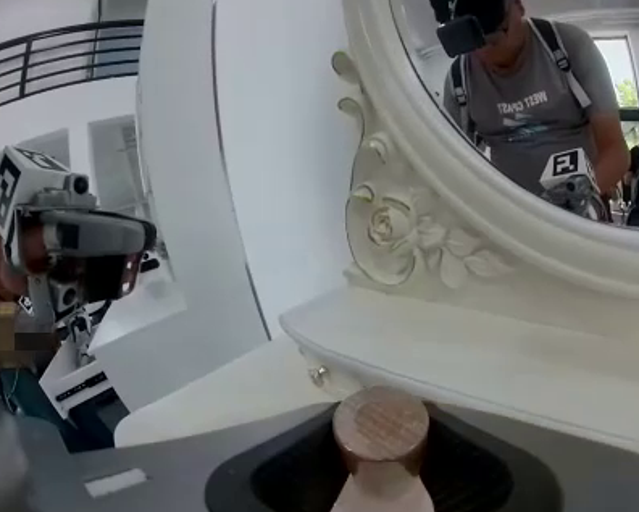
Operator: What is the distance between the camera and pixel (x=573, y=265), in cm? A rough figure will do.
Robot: Roughly 12 cm from the viewpoint.
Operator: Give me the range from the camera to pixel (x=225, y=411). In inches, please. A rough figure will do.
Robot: That's 12 in.
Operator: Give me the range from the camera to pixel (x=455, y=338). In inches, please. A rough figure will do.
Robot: The depth is 8 in.
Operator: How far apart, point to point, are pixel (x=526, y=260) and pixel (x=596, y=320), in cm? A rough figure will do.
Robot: Estimated: 8 cm.
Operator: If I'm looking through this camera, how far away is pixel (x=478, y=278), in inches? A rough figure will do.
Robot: It's about 8 in away.
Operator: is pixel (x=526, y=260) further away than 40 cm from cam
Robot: nope
